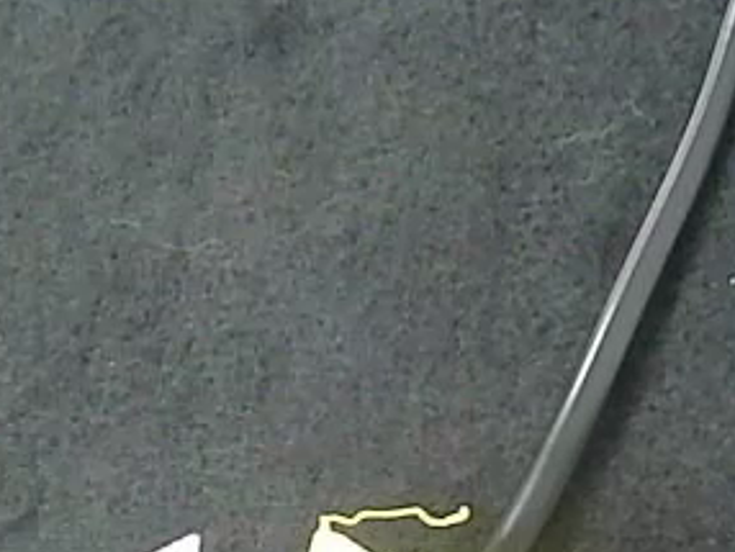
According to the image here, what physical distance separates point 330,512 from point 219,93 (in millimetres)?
61

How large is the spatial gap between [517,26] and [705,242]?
3.8cm

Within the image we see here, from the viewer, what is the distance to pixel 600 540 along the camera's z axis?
0.14 m

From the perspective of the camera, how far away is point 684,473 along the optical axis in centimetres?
14.1

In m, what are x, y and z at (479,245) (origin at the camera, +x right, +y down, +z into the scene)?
(0.014, -0.004, 0.154)

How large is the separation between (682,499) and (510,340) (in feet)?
0.09

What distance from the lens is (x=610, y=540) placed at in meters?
0.14

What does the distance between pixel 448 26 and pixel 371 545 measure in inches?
2.77

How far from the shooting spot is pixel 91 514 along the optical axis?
0.499 ft

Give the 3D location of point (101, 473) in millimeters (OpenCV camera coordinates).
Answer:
(-36, 26, 153)

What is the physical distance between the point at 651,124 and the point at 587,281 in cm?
2.2

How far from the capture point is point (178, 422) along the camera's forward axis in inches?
6.05

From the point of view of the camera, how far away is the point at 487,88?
160mm

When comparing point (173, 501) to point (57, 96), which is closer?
point (173, 501)

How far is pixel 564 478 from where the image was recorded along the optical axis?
0.14 meters

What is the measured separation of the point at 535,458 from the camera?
0.14 metres

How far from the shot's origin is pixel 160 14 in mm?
172

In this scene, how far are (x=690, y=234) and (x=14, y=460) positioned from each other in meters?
0.09

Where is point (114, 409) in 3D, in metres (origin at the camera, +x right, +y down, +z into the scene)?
(-0.034, 0.018, 0.156)
